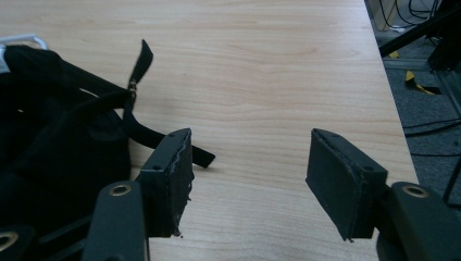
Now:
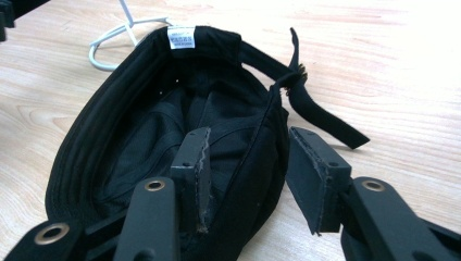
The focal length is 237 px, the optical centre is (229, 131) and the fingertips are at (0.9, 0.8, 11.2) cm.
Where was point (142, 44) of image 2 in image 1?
out of view
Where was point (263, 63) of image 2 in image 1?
[89, 83]
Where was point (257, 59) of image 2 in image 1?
[82, 79]
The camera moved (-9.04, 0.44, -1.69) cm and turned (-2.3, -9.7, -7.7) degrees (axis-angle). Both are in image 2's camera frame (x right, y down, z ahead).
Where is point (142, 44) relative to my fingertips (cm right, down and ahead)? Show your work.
Match in image 1: out of view, so can't triangulate
Estimated depth ≈ 22.1 cm
Right of the camera = (x − centre x) × depth ÷ focal length = (142 − 229) × 22.1 ÷ 237 = -8.1 cm
Down from the camera = (y − centre y) × depth ÷ focal length = (44 − 131) × 22.1 ÷ 237 = -8.1 cm
Offset = (right, down, depth) − fingertips = (-8.1, -8.1, 22.1) − (0.9, 0.8, 11.2) = (-9.0, -8.9, 10.9) cm
Between the fingers? no
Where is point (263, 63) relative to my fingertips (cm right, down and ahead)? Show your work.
Match in image 1: (89, 83)
Lens distortion: small
Without the rotation = (89, 83) rotated by (2.3, 9.7, 7.7) degrees = (145, 63)
Disparity in x = 145 − 263 = -118 px
Pixels from centre = 145 − 229 = -84 px
Depth = (focal length × move right − pixels from centre × move ahead) ÷ disparity = (237 × (-9.04) − (-84) × (-1.69)) ÷ (-118) = (-2142.48 − 141.96) ÷ (-118) = -2284.44 ÷ (-118) = 19.4 cm
Right of the camera = (x − centre x) × depth ÷ focal length = (263 − 229) × 19.4 ÷ 237 = 2.8 cm
Down from the camera = (y − centre y) × depth ÷ focal length = (63 − 131) × 19.4 ÷ 237 = -5.6 cm
Offset = (right, down, depth) − fingertips = (2.8, -5.6, 19.4) − (0.9, 0.8, 11.2) = (1.9, -6.4, 8.2) cm
Between the fingers? no
